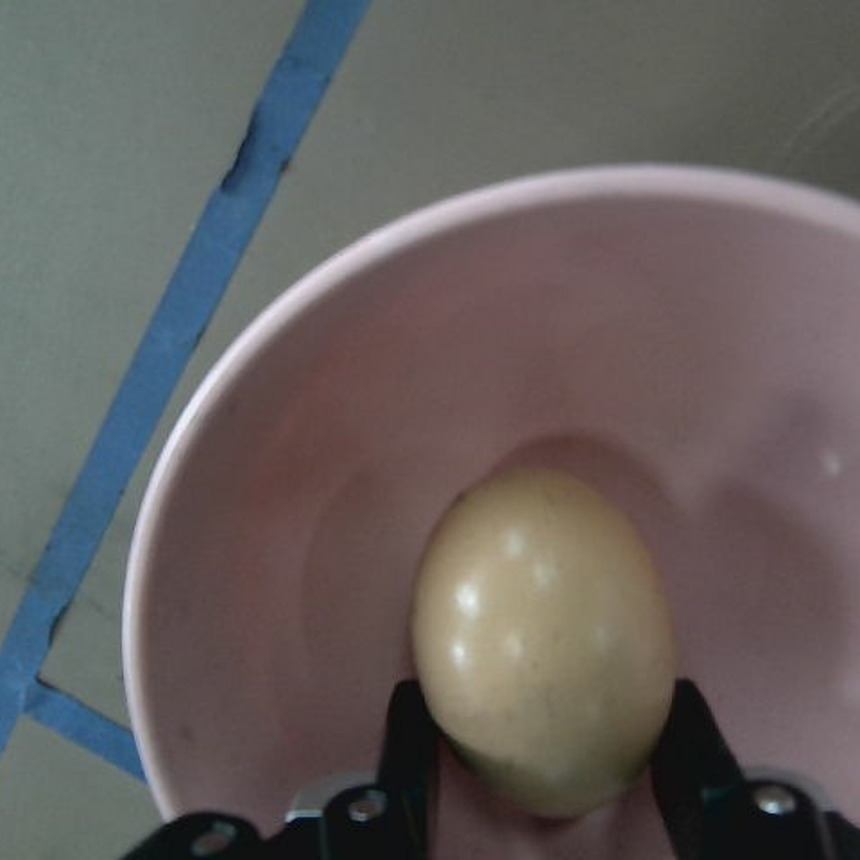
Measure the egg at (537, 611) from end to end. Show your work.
Real span ≈ 5.8 cm
Opposite edges: (514, 469), (572, 816)
Span in the image = sqrt((572 - 514)^2 + (816 - 469)^2) = 352 px
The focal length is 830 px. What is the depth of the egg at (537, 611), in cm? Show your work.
Depth = focal length * real span / span in the image = 830 * 5.8 / 352 = 13.7 cm
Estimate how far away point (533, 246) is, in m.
0.11
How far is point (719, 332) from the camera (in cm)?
12.6
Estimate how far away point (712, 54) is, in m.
0.14
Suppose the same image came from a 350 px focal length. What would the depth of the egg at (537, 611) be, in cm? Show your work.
Depth = focal length * real span / span in the image = 350 * 5.8 / 352 = 5.8 cm
